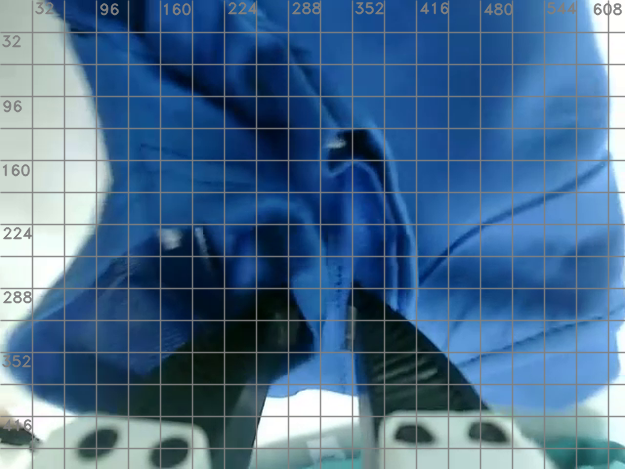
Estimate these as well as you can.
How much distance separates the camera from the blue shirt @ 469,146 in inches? Close to 4.5 inches.
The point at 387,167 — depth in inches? Approximately 4.7 inches.
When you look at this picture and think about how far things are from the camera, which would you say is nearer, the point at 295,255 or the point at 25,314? The point at 295,255 sits closer.
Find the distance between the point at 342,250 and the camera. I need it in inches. The camera is 5.1 inches from the point at 342,250.
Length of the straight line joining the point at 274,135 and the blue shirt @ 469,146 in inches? About 2.0 inches apart.
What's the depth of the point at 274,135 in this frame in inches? 4.8 inches.
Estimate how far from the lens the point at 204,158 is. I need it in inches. Looks like 5.0 inches.
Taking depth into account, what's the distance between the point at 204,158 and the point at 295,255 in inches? Around 1.5 inches.
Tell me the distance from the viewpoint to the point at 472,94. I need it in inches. Roughly 4.3 inches from the viewpoint.
